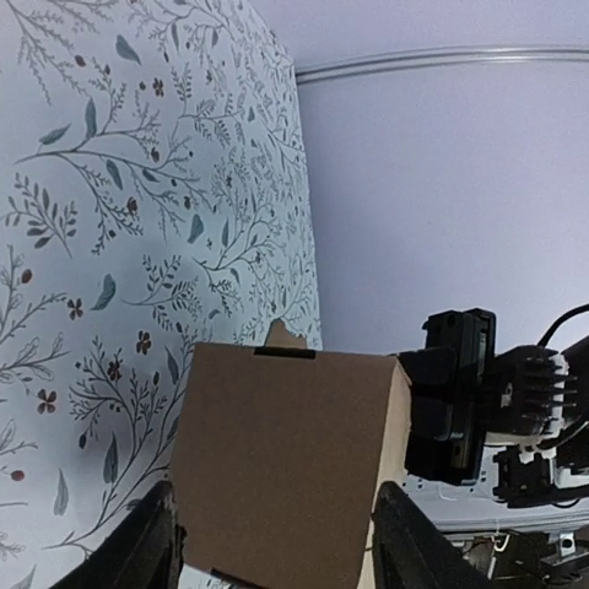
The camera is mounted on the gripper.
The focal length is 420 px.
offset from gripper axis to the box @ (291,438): right 1 centimeter, down 3 centimeters
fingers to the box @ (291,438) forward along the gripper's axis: 6 centimeters
